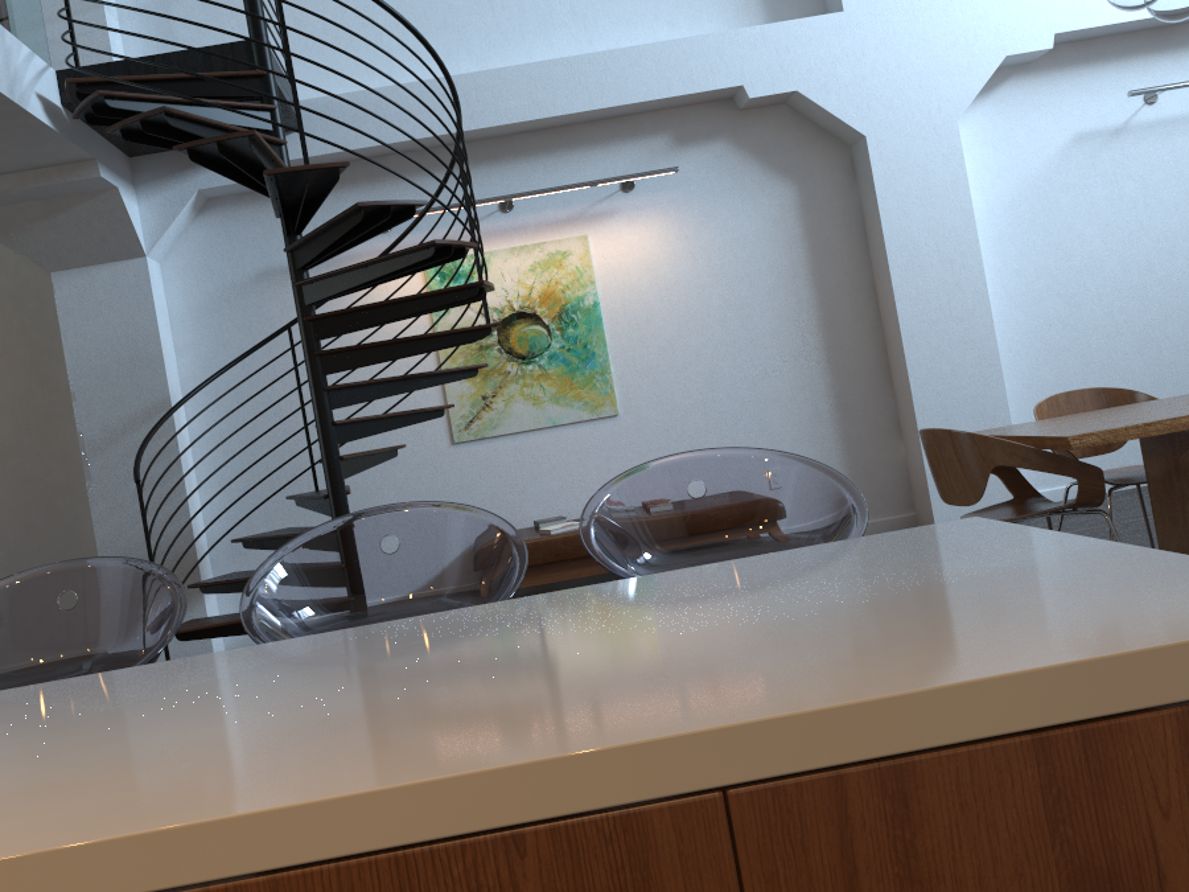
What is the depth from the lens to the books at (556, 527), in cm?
698.6
